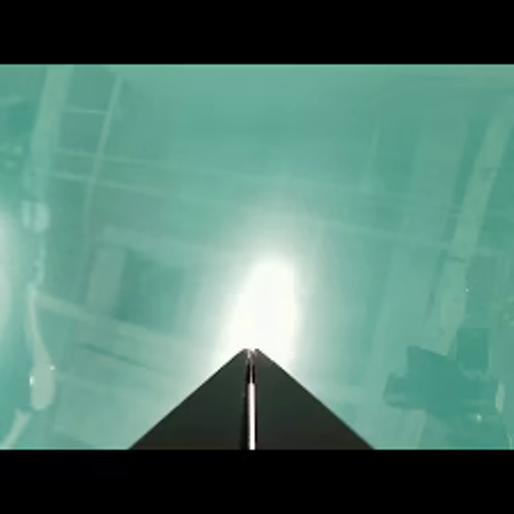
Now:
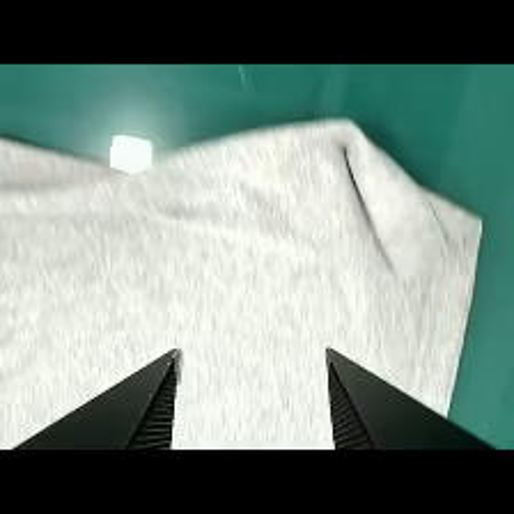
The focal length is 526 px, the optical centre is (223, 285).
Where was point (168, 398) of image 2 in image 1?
on the gripper
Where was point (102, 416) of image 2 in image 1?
on the gripper
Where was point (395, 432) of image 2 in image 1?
on the gripper
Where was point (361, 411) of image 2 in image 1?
on the gripper
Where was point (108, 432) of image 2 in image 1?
on the gripper
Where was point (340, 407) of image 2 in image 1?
on the gripper
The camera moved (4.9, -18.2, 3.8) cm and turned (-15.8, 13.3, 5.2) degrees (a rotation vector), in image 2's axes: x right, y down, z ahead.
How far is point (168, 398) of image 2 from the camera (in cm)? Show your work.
Same point in image 1: it moves with the camera, so can't triangulate
Depth ~ 15.3 cm
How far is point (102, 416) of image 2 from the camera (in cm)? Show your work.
Same point in image 1: it moves with the camera, so can't triangulate
Depth ~ 11.9 cm
